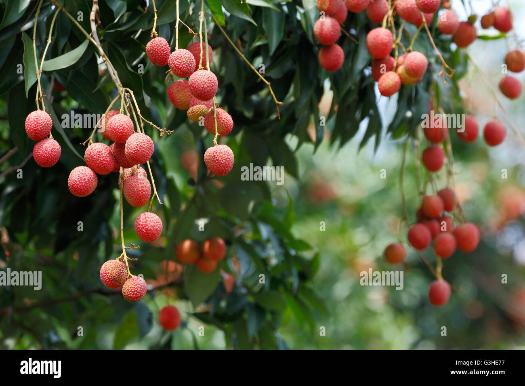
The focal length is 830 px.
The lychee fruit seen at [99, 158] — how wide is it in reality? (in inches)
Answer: 1.3 inches
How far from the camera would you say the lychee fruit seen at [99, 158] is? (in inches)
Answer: 32.5 inches
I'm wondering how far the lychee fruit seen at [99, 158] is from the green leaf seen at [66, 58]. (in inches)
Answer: 6.3 inches
